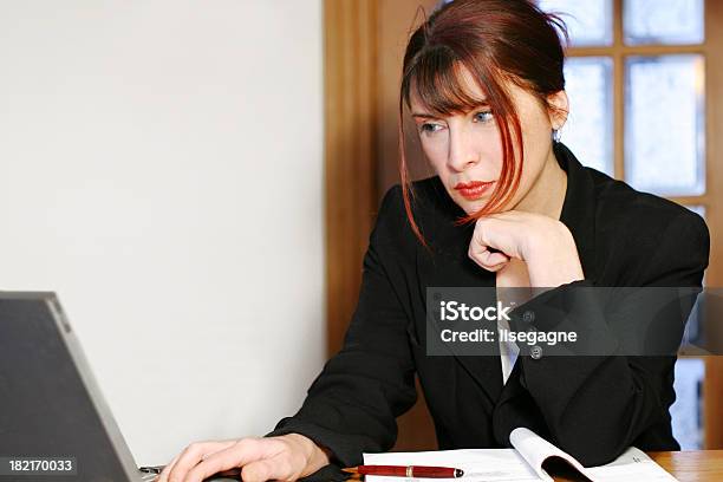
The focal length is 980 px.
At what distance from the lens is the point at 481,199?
4.90ft

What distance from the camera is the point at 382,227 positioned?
171cm

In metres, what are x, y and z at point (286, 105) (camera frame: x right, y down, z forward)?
(-0.18, -0.33, 2.36)

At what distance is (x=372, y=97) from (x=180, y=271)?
63cm

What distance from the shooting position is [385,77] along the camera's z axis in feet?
7.81

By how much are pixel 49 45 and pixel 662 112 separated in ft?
4.96

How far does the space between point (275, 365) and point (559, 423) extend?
1.22 m

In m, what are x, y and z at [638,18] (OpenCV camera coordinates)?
(0.68, -0.55, 2.40)

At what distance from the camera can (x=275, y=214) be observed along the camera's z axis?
2357mm

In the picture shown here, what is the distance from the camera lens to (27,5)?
236 cm

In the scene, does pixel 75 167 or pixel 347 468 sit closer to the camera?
pixel 347 468

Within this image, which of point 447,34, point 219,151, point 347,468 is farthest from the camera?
point 219,151

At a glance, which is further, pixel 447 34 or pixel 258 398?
pixel 258 398

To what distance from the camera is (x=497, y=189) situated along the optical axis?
1470mm

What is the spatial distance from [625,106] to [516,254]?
3.72ft

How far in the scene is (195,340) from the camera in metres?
2.39

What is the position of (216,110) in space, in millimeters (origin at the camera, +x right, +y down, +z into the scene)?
(-350, -316, 2363)

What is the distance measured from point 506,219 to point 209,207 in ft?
3.58

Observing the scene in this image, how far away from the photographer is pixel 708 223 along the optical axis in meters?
2.39

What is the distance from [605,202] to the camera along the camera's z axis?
1584 mm

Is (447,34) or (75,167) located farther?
(75,167)

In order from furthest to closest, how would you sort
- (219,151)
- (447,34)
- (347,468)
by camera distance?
(219,151), (447,34), (347,468)

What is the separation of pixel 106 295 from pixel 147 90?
1.67 feet
